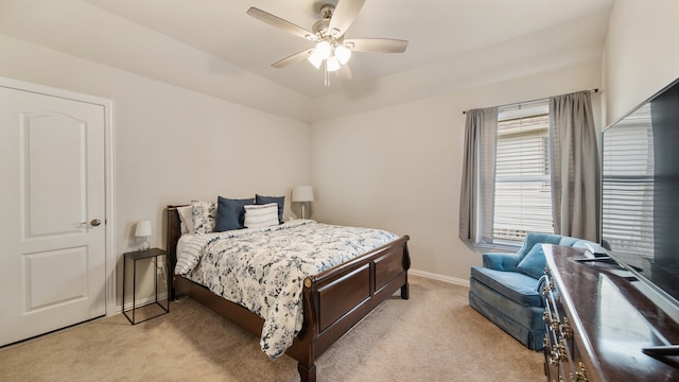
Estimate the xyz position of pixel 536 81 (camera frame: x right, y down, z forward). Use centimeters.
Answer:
(221, -123, 287)

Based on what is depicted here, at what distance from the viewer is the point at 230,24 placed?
241cm

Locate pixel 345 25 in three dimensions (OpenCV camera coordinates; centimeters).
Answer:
(4, -121, 187)

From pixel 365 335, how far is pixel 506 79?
323 centimetres

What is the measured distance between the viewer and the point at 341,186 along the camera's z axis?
4.52 meters

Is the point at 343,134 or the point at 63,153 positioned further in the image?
the point at 343,134

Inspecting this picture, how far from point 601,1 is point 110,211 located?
4879 millimetres

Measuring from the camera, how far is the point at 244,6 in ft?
7.18

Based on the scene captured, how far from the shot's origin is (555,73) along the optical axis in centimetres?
277

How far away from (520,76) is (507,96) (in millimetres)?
225

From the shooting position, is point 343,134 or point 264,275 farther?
point 343,134

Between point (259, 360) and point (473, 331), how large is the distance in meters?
1.83

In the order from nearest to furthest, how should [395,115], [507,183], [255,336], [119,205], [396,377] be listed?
[396,377] → [255,336] → [119,205] → [507,183] → [395,115]

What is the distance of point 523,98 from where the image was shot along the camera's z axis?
295 centimetres

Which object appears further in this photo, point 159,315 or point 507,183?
point 507,183

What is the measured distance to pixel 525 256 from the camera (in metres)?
2.55

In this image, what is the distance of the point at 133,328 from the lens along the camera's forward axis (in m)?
2.38

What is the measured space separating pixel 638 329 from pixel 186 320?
309cm

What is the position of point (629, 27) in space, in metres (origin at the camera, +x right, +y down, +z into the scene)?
(1.95, -1.10, 1.72)

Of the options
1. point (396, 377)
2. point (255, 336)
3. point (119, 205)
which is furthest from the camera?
point (119, 205)

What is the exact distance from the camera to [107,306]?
8.54 feet

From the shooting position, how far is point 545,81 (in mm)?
2818

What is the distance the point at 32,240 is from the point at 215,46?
2465mm
